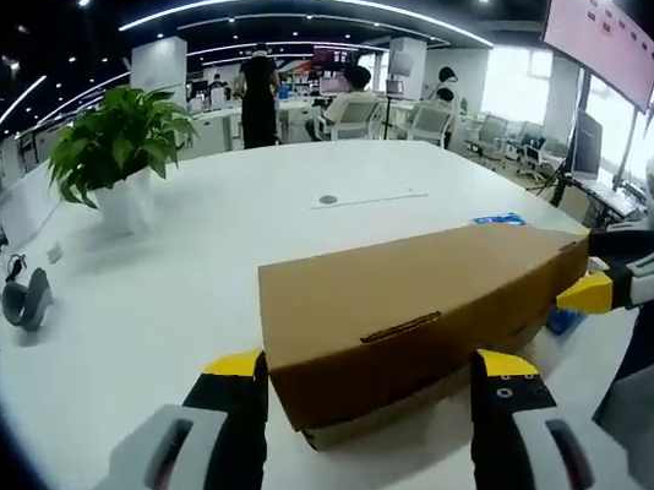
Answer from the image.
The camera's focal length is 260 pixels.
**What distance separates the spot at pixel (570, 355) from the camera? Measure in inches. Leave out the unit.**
7.9

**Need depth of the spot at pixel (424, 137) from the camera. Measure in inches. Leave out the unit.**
104.5

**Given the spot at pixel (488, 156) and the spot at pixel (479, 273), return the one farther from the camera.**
spot at pixel (488, 156)

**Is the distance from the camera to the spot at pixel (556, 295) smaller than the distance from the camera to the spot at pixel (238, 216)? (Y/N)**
Y

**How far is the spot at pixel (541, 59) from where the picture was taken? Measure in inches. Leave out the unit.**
97.8

